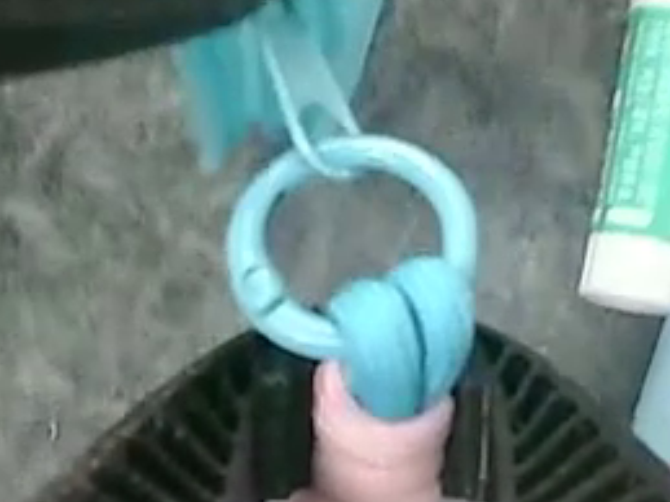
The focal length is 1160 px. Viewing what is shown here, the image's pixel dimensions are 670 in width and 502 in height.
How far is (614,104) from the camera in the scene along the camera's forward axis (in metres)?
0.24

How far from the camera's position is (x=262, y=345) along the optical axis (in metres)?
0.13

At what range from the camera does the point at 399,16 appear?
9.31 inches

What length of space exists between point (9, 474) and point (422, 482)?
0.380 ft

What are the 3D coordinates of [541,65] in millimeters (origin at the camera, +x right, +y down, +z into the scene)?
(43, -38, 237)

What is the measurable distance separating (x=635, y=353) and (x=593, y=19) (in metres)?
0.07

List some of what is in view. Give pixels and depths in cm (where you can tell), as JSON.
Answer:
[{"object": "stationery", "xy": [663, 104], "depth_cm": 22.0}, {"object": "pull cord", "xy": [366, 322]}]

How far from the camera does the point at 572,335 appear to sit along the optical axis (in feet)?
0.76

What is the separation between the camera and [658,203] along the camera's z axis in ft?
0.71

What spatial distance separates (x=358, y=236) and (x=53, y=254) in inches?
2.26

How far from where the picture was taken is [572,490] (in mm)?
104

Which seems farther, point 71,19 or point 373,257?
point 373,257

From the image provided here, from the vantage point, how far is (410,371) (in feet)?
0.41

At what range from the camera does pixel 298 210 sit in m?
0.23

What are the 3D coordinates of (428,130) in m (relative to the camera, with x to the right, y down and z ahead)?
(0.019, -0.024, 0.234)

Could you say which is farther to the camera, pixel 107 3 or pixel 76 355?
pixel 76 355
